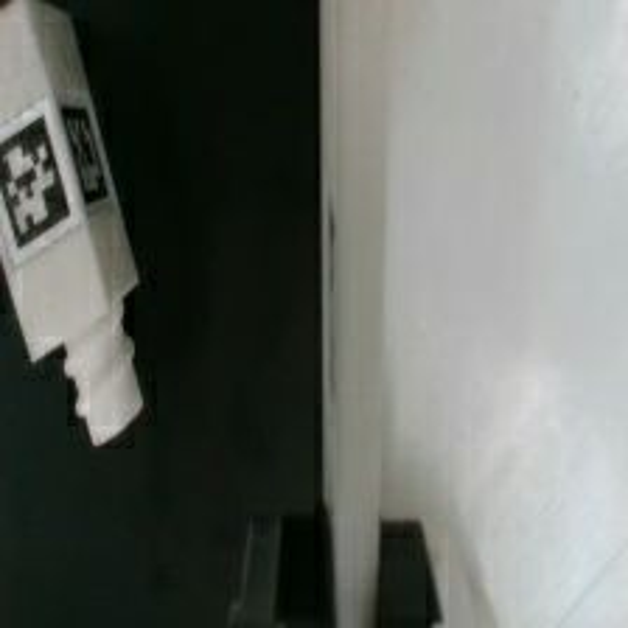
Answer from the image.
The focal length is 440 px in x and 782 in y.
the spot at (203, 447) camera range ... 20 cm
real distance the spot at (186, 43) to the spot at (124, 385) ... 8 cm
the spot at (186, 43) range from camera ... 17 cm
